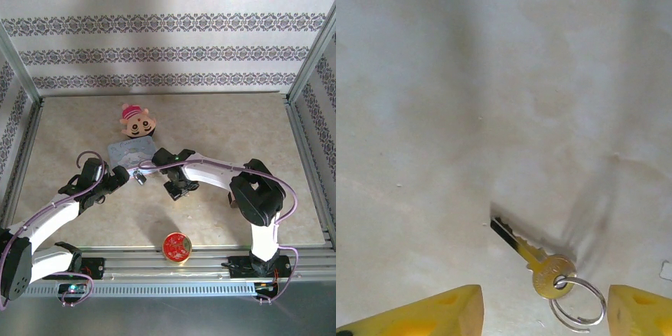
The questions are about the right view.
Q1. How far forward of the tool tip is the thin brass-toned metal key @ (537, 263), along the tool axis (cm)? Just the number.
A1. 1.2

